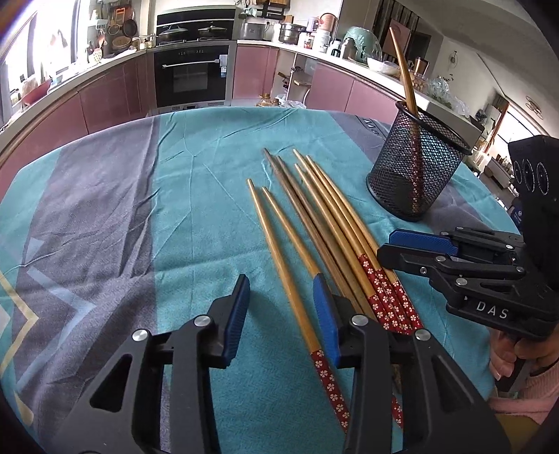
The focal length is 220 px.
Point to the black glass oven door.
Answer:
(194, 77)

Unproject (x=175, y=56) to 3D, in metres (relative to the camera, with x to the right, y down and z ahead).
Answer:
(-0.958, -1.542, 1.321)

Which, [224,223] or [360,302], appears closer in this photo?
[360,302]

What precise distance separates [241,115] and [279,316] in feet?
0.78

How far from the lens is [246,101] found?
196.0 centimetres

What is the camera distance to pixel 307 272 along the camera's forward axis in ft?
0.43

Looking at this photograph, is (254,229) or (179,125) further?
(179,125)

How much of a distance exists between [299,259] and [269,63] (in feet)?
7.13

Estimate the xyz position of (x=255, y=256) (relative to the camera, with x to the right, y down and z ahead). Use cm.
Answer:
(-1.6, 1.9, 13.3)

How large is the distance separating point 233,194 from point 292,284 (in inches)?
3.32

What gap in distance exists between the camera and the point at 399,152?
0.16 m

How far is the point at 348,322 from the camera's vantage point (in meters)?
0.08

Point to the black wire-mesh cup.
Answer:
[415,164]

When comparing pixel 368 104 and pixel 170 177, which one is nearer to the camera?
pixel 170 177

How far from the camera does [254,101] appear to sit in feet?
6.49

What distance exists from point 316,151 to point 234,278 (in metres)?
0.17

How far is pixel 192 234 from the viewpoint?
0.13 meters

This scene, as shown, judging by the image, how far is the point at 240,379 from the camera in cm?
8.4

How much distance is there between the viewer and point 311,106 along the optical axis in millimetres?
1151
